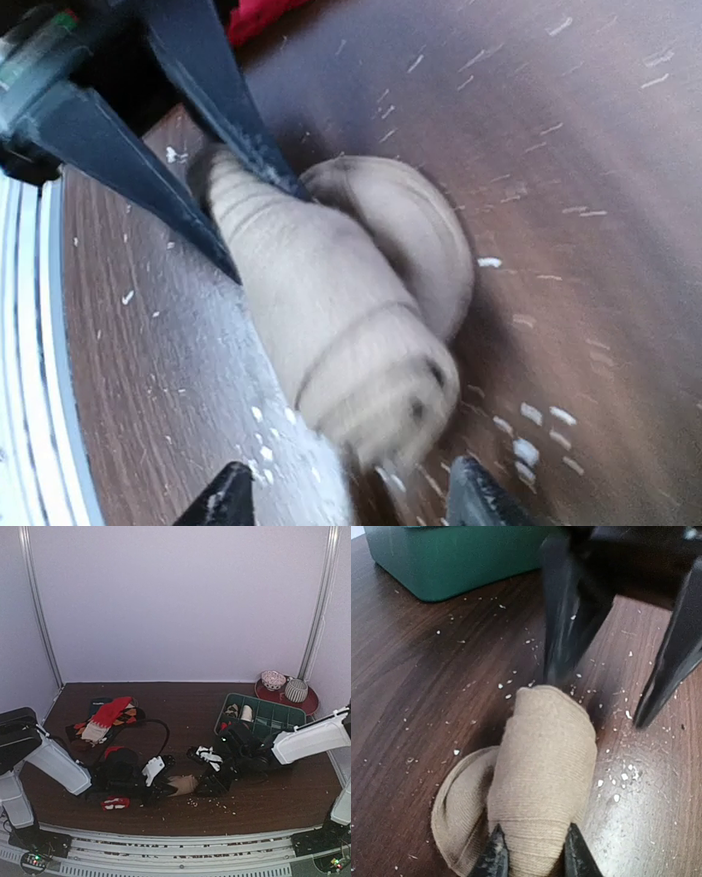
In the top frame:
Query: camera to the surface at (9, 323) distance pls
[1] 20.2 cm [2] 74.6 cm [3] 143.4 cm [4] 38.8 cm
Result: [1]
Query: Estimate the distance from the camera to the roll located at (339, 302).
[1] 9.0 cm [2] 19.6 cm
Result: [1]
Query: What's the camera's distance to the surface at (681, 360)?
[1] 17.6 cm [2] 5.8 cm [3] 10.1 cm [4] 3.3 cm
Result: [3]
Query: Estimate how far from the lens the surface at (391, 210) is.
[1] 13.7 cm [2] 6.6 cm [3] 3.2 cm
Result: [1]
